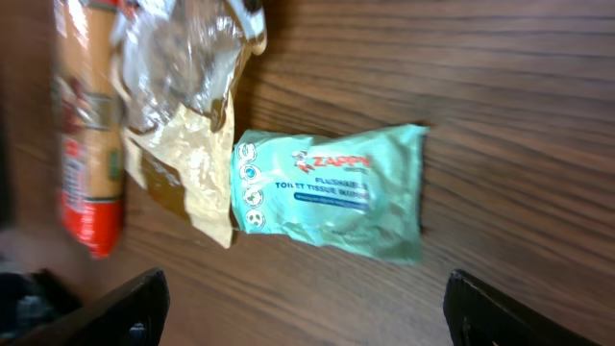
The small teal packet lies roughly 9.2 cm from the fingertips.
